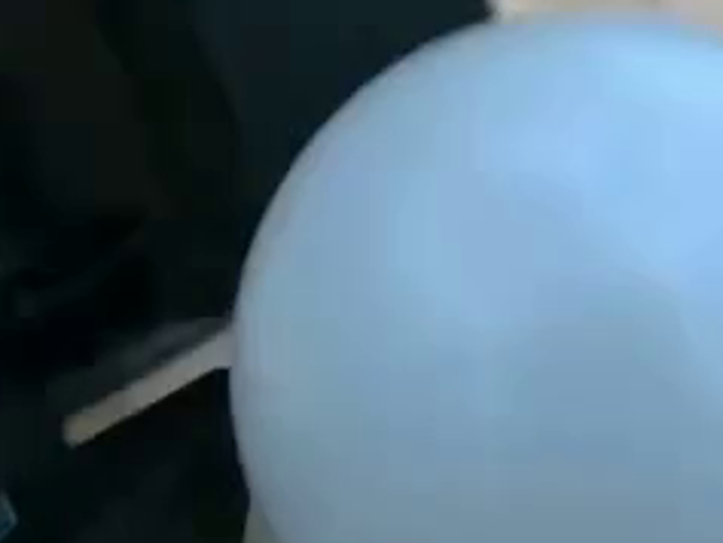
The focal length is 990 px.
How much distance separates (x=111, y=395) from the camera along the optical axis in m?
0.15

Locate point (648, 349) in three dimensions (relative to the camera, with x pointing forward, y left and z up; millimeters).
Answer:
(71, -21, -6)

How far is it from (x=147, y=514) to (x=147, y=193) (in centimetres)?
5.1

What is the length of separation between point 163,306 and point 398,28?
0.05 metres

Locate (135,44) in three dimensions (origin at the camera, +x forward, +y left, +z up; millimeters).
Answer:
(109, 25, 25)

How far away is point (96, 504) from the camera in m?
0.07

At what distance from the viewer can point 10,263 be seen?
14.2cm

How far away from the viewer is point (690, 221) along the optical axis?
0.236 feet

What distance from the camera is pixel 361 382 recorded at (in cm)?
7.9

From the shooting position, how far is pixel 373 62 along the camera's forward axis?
0.11 meters

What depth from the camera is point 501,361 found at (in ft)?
0.24

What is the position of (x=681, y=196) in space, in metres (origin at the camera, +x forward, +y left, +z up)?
(0.073, -0.025, 0.006)

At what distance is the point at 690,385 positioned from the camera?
2.78 inches

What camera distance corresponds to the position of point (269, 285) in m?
0.09
